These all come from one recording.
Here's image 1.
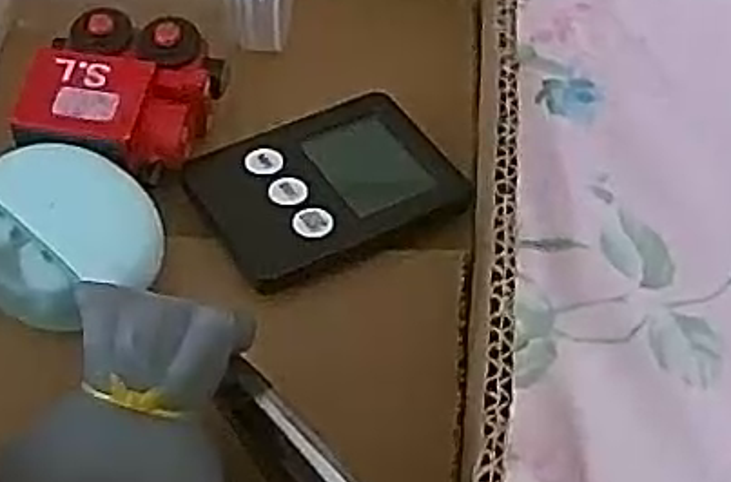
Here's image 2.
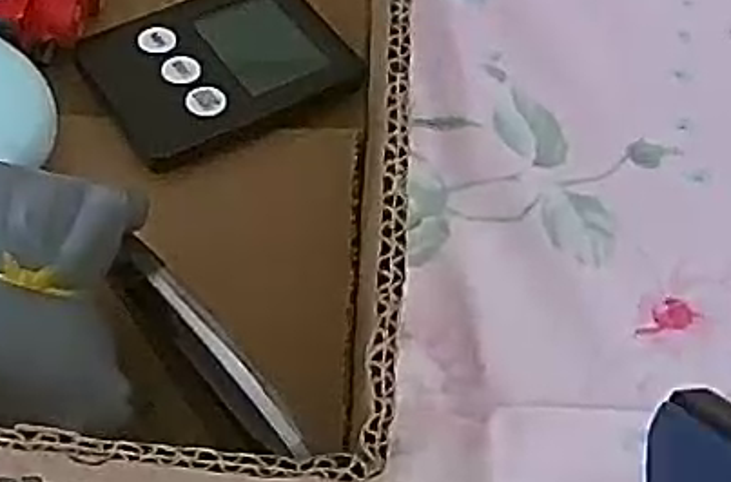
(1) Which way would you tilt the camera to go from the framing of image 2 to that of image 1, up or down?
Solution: Up.
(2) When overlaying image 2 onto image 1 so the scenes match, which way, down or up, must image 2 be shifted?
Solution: Down.
